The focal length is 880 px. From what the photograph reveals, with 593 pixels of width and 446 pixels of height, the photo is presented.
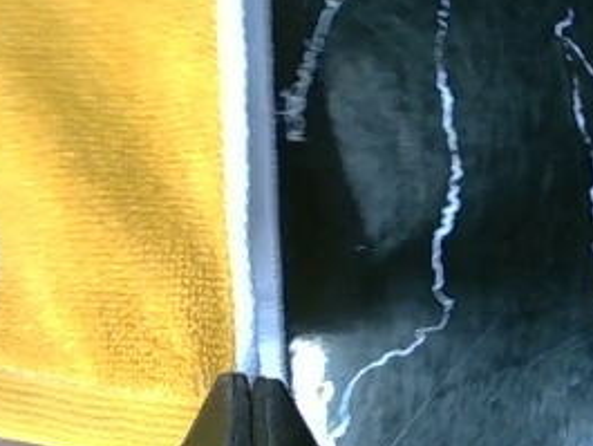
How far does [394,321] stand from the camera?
17.3 cm

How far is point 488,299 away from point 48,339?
0.091 m

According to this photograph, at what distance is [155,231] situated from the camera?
0.171 m

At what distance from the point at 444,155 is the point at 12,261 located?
0.092 meters

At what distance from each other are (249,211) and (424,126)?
0.036m

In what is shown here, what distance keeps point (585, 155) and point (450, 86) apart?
2.6cm

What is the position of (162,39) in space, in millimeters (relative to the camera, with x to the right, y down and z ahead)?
(-25, -34, 167)

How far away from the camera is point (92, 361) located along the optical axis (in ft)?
0.586

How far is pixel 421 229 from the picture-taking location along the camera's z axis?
16.7cm

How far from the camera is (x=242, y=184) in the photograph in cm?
16.7

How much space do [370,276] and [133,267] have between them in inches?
1.84

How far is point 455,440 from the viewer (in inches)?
6.91

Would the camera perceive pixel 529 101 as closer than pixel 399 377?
Yes

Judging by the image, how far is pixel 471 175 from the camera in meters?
0.161

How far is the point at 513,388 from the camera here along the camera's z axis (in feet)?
0.553

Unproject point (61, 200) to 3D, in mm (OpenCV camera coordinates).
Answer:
(-47, -4, 176)

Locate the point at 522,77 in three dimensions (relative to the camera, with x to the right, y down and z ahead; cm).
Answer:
(3.9, -2.5, 15.4)

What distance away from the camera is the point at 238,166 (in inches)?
6.56
